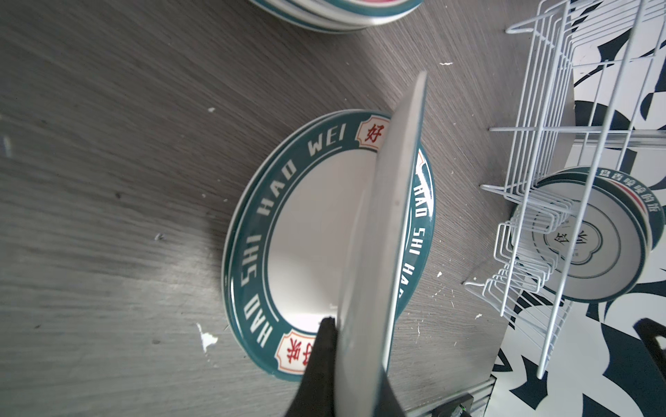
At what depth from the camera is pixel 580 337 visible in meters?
0.594

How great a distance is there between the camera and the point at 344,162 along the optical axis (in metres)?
0.133

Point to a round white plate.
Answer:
[393, 216]

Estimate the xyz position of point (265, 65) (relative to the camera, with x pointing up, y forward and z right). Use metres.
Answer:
(0.070, 0.129, -0.041)

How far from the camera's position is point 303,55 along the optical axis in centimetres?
14.1

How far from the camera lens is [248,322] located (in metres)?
0.111

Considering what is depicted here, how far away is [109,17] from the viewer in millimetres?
91

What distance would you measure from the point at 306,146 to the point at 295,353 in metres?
0.108

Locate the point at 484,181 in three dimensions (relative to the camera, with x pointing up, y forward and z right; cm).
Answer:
(2.6, 34.3, 21.4)

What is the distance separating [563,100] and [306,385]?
74.1 centimetres

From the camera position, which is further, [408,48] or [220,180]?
[408,48]

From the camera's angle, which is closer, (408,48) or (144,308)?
(144,308)

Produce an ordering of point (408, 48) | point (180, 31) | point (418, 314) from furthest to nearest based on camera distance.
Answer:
1. point (418, 314)
2. point (408, 48)
3. point (180, 31)

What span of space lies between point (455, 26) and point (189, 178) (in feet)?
0.861

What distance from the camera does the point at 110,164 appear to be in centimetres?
9.9

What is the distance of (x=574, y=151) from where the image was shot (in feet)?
2.282

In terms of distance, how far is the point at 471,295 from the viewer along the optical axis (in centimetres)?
40.6
